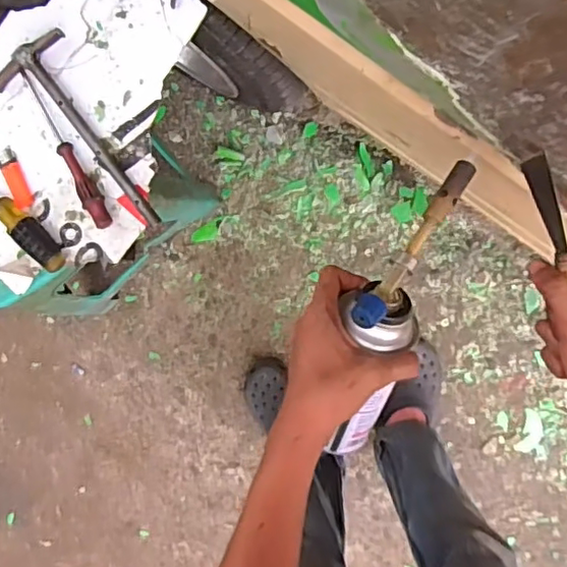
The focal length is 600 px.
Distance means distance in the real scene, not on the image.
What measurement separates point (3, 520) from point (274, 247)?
2.593 ft

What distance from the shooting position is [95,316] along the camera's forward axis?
1164mm

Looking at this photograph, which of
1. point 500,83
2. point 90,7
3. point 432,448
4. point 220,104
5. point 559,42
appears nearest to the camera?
point 559,42

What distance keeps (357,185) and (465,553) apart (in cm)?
63.0

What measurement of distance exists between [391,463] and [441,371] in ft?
0.711

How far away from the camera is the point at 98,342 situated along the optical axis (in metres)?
1.177

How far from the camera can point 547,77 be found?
1.115 ft

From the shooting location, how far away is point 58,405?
3.935 feet

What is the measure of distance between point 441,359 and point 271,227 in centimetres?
39.9

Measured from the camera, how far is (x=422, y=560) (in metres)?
0.837

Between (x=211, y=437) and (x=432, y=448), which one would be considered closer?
(x=432, y=448)

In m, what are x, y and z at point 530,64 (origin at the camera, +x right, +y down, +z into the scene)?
(0.134, -0.121, 0.338)

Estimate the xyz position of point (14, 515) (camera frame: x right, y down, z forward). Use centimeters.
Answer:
(-55.6, 47.5, 122.3)

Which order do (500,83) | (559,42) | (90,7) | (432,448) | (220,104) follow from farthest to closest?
(220,104), (432,448), (90,7), (500,83), (559,42)

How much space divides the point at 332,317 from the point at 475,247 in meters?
0.765

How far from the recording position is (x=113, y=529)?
1226 millimetres

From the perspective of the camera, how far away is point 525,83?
36.1 centimetres

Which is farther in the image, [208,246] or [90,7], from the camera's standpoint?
[208,246]

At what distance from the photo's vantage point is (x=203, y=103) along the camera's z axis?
1.112 meters

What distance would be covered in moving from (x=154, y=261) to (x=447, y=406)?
0.617 metres

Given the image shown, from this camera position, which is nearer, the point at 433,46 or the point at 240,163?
the point at 433,46

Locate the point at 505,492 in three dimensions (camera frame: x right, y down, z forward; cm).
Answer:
(40.3, 38.1, 121.9)

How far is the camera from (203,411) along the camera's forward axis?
119.9cm
